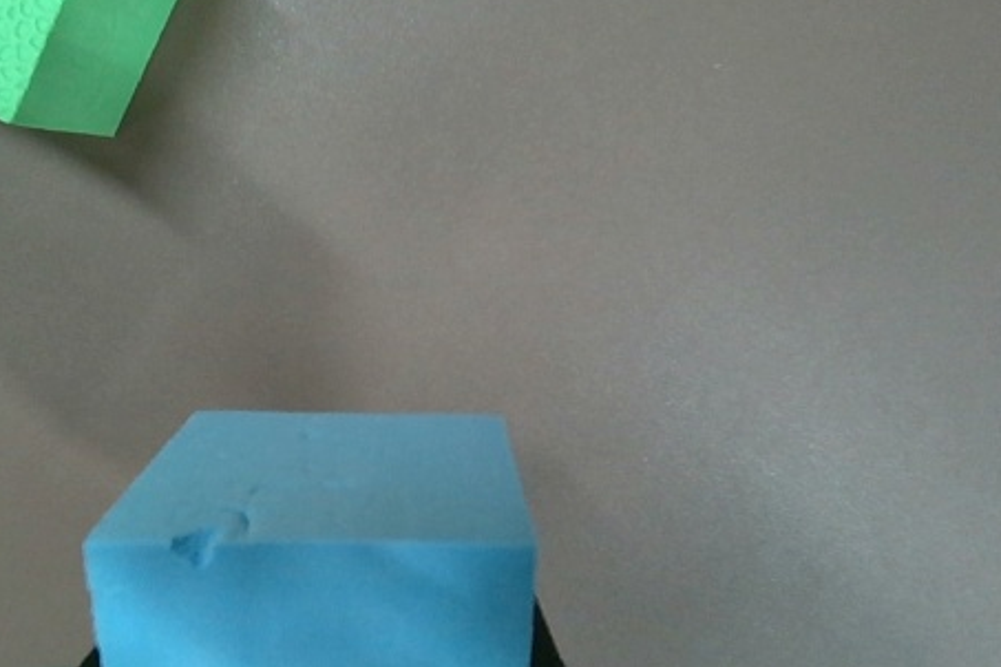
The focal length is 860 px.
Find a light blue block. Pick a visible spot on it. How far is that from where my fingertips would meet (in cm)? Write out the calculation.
Where the fingertips would meet: pixel (335, 655), depth ≈ 16.4 cm
Light blue block: pixel (310, 581), depth ≈ 11.1 cm
Ahead = object depth - fingertip depth = 11.1 - 16.4 = -5.3 cm
Right of the fingertips ≈ 0.0 cm
Down from the fingertips ≈ -3.0 cm
Straight-line distance = √(ahead² + right² + down²) = √((-5.3)² + 0.0² + (-3.0)²) = 6.1 cm
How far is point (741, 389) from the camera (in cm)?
23.8
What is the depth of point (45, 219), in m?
0.232
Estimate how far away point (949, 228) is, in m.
0.230
